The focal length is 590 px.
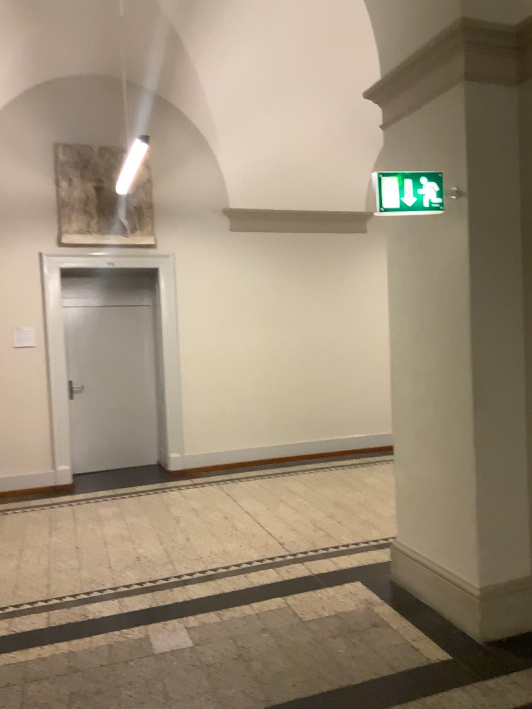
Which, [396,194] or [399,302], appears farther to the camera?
[399,302]

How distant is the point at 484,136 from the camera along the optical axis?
2941mm

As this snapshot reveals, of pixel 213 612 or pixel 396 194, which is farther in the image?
pixel 213 612

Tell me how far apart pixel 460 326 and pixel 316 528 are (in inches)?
87.3

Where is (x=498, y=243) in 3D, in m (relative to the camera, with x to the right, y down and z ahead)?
(1.17, -0.52, 2.94)

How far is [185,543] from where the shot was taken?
433cm

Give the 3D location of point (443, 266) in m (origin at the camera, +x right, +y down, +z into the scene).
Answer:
(0.95, -0.43, 3.11)

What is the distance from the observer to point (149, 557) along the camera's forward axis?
4098mm

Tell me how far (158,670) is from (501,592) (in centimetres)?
173

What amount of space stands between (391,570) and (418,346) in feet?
5.01

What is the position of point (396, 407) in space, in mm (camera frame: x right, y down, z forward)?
(811, 373, 3625)

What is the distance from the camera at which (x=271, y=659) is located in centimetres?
280

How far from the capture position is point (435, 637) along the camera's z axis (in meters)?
2.96

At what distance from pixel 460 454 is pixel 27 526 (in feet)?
11.4

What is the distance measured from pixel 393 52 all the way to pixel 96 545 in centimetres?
384

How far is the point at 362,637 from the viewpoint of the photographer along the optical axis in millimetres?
2982

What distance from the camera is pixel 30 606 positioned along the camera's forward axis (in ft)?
11.3

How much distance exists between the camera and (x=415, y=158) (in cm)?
330

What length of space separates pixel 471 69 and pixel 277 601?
306 centimetres

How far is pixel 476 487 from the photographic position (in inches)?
116
